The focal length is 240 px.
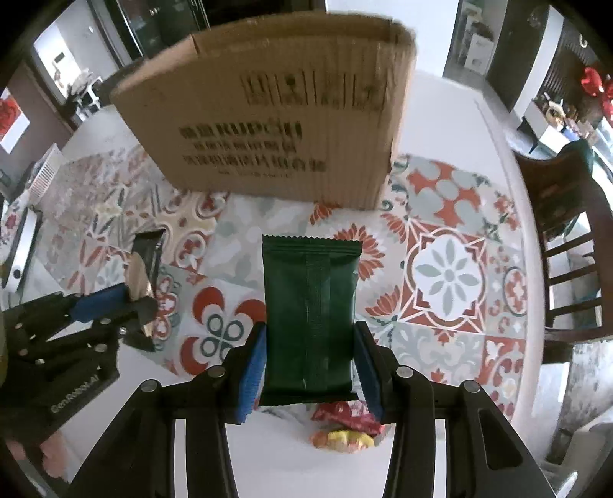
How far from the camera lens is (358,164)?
15.3cm

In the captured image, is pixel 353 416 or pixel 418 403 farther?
pixel 353 416

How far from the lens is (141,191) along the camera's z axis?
0.843ft

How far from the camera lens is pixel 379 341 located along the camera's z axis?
172mm

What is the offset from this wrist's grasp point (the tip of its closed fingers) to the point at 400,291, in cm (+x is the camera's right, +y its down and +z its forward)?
(7.4, -1.4, 5.5)

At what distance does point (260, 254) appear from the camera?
0.676 ft

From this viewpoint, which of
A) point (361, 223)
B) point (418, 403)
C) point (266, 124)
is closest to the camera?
point (418, 403)

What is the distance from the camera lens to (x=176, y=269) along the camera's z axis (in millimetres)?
209

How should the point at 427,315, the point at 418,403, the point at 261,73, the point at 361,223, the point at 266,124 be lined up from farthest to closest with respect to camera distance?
the point at 361,223 > the point at 427,315 > the point at 266,124 > the point at 261,73 > the point at 418,403

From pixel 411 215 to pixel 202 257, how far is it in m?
0.204

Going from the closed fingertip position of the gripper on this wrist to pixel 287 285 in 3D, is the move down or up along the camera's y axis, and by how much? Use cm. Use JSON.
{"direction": "up", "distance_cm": 2.6}

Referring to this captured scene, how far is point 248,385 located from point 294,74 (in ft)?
0.479

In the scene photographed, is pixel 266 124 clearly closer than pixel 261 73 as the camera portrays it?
No

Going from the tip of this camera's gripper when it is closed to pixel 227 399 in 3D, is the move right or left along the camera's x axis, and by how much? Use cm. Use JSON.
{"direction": "left", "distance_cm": 2.9}

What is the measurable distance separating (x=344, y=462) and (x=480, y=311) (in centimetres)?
17.5

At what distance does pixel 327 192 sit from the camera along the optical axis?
0.638ft

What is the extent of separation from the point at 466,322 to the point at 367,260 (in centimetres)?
10.6

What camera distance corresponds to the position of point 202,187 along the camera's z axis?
227 millimetres

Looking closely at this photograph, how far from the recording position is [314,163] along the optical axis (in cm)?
16.2

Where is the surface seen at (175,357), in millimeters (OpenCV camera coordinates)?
(-123, 86, 178)

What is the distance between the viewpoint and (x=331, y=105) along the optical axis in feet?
0.363

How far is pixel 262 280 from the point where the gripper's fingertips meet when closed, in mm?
83

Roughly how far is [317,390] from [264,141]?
16.0 cm

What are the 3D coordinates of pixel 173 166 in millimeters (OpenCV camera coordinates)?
(-138, -98, 195)

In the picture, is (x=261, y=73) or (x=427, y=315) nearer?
(x=261, y=73)

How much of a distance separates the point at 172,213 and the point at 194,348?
0.498ft

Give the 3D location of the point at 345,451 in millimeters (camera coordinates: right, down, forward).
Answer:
(26, 137, 131)
